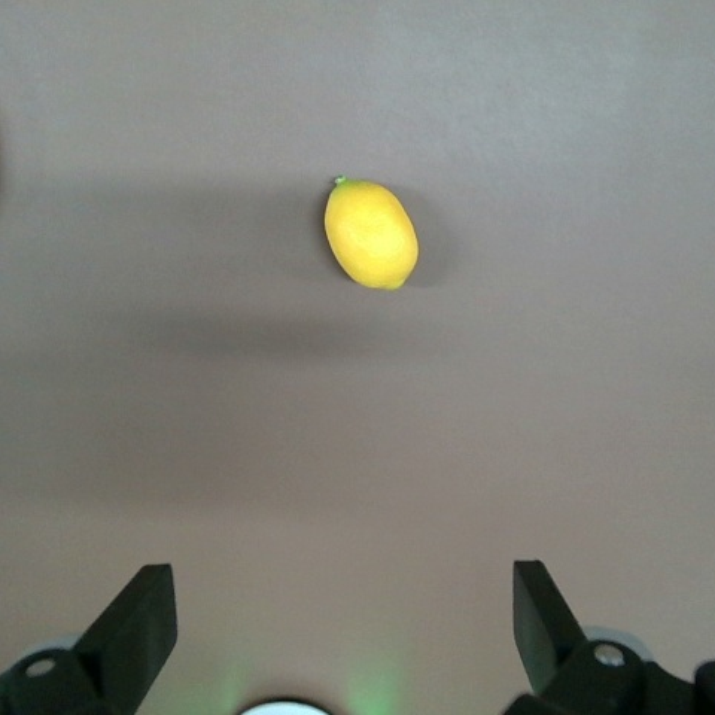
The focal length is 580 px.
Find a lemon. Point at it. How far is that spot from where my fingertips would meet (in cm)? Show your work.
Where the fingertips would meet: at (345, 569), depth: about 16.4 cm
Lemon: at (370, 234), depth: about 38.8 cm
Forward = object depth - fingertip depth = 38.8 - 16.4 = 22.4 cm
Right of the fingertips: about 0.2 cm
Down from the fingertips: about -14.4 cm
Total distance = sqrt(forward^2 + right^2 + down^2) = sqrt(22.4^2 + 0.2^2 + (-14.4)^2) = 26.6 cm
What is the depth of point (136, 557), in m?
0.529
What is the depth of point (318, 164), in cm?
41.4
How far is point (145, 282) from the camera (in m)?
0.445
